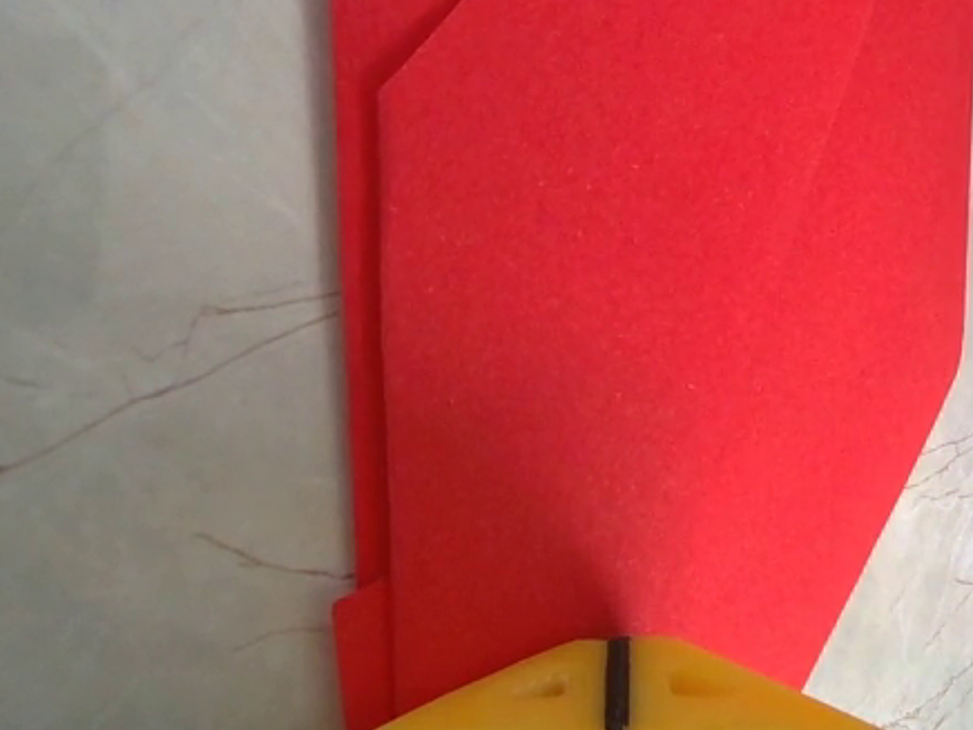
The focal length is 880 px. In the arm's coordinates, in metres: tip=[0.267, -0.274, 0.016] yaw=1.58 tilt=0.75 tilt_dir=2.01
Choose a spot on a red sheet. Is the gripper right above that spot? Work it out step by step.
Red sheet: pixel (654, 175)
Where the gripper would land: (602, 680)
Gap right in the picture ~ 0.005 m
Gap up in the picture ~ 0.053 m
Picture right, in the arm's axes = (cos(yaw), sin(yaw)) = (cos(1.58), sin(1.58)) = (-0.009, 1.000)
Picture up, in the arm's axes = (-sin(yaw), cos(yaw)) = (-1.000, -0.009)
Move = gap right * picture right + gap up * picture up = 0.005 * (-0.009, 1.000) + 0.053 * (-1.000, -0.009) = (-0.053, 0.005) m
New position = tip + move = (0.267, -0.274) + (-0.053, 0.005) = (0.214, -0.269) m
Length of the move = sqrt((-0.053)**2 + 0.005**2) = 0.053 m
Lined up (within 0.02 m)? 0.053 >= 0.02, so no
